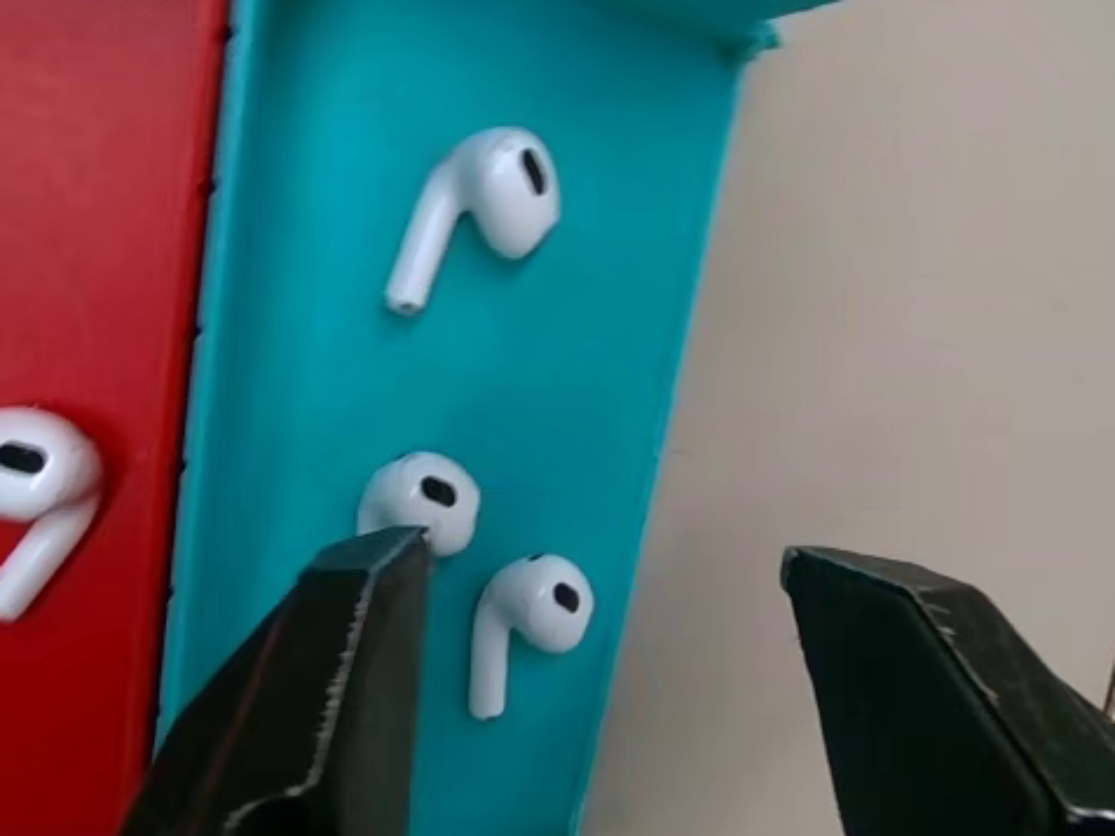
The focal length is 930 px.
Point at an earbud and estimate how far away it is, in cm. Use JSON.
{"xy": [26, 464], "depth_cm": 11.9}
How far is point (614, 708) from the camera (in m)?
0.160
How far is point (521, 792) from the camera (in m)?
0.160
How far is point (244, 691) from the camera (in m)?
0.068
